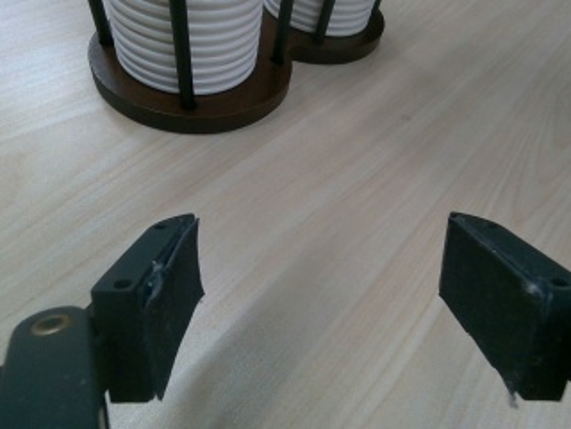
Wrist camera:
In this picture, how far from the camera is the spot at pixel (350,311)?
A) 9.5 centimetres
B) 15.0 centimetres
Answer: B
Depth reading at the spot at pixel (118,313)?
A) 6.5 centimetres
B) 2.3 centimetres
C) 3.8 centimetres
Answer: A
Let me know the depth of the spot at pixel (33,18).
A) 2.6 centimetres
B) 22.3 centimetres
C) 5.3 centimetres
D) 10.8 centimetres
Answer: B
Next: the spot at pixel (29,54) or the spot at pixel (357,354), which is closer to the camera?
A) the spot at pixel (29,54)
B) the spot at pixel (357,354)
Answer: B
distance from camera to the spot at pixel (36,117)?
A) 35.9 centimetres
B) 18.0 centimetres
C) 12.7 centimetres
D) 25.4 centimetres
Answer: B
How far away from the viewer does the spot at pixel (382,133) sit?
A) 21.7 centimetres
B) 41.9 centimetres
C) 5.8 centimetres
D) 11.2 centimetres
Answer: A
